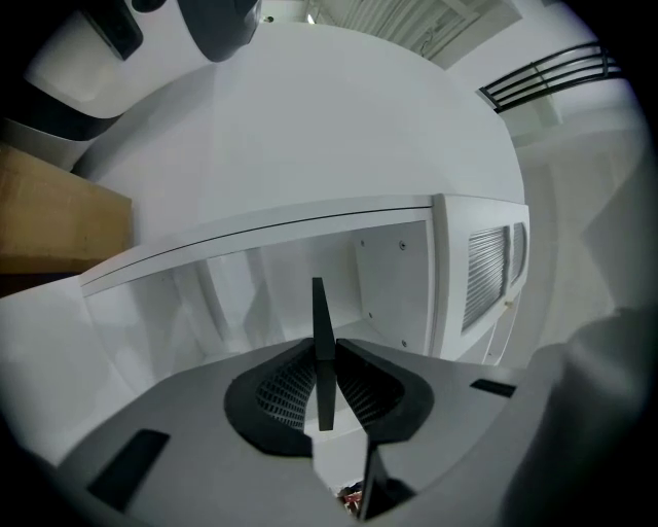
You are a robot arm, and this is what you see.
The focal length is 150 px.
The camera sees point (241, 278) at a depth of 160 millimeters.
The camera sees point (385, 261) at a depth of 278 millimeters.
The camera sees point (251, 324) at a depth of 151 millimeters.
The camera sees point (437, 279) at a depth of 186 millimeters.
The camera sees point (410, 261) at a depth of 213 millimeters.
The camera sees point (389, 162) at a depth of 430 millimeters.
